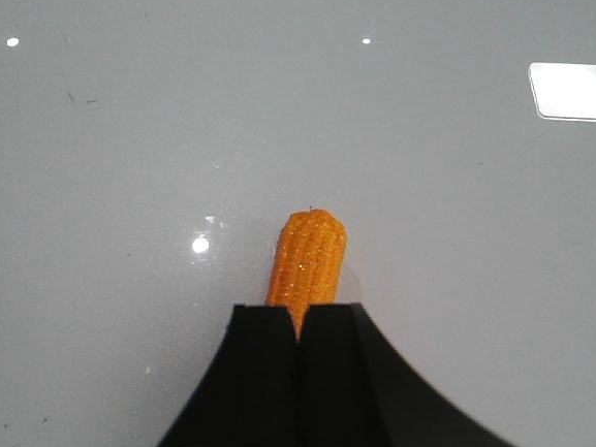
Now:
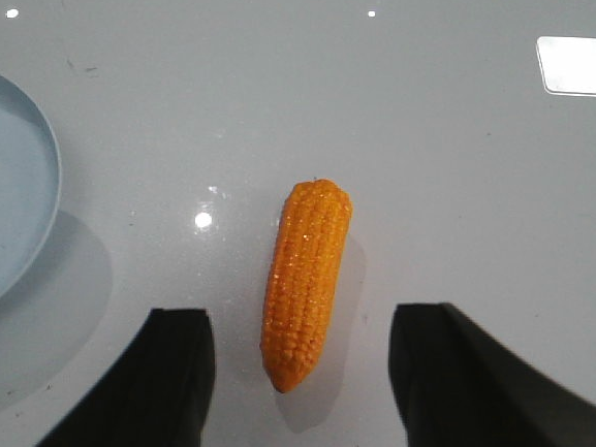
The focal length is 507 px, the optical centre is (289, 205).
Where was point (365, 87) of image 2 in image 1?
[358, 118]
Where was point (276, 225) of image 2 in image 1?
[272, 254]
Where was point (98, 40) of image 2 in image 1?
[99, 74]
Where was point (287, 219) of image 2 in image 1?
[283, 249]
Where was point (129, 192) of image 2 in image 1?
[127, 222]
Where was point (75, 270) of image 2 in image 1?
[73, 301]
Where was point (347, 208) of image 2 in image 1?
[342, 237]
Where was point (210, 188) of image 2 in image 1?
[207, 218]
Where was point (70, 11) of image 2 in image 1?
[72, 46]
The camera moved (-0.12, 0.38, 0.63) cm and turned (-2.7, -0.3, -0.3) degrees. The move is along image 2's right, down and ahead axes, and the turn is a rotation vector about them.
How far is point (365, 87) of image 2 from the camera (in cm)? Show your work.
In image 1: (358, 118)
Lens distortion: small
With the camera's turn undone = (358, 118) rotated by (2.7, 0.3, 0.3) degrees = (362, 93)
Parallax in y = 93 - 87 = 6 px, too small to triangulate
Depth by eye ≈ 44.0 cm
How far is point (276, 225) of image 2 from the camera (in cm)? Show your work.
In image 1: (272, 254)
Lens distortion: small
With the camera's turn undone = (272, 254) rotated by (2.7, 0.3, 0.3) degrees = (275, 230)
Parallax in y = 230 - 225 = 5 px, too small to triangulate
Depth by eye ≈ 36.9 cm
